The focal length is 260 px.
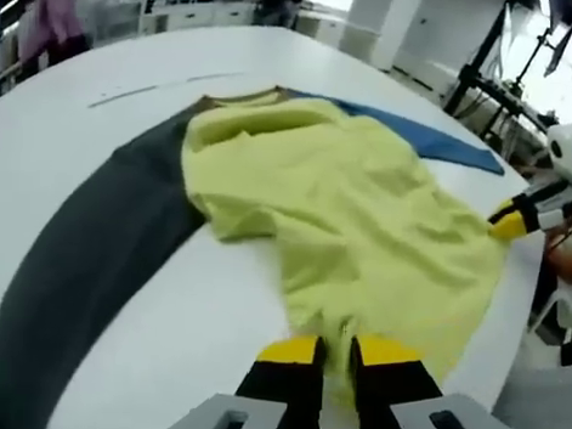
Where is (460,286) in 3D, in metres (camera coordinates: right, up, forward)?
(0.150, -0.062, 0.181)

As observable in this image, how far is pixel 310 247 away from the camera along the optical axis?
16.5cm

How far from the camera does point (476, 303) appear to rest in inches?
6.72

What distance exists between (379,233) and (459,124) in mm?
518

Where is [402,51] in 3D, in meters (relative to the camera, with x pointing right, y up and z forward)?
(1.990, 3.104, 3.759)

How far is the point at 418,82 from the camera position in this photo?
3798mm

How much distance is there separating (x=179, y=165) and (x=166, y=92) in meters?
0.21

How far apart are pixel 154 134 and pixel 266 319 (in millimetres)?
240

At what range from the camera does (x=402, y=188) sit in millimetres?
249

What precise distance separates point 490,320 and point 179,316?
0.825 feet

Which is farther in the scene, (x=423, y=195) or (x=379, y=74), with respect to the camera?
(x=379, y=74)

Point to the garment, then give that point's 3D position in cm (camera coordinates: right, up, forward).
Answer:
[337,204], at (4.4, 0.9, 21.8)

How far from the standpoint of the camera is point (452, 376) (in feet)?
0.42

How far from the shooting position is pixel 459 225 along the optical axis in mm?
233

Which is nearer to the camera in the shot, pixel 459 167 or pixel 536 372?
pixel 536 372

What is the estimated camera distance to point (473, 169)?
35.1 cm

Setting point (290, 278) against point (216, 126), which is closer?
point (290, 278)

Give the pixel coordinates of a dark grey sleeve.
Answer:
(83, 269)

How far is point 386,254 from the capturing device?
0.19 m
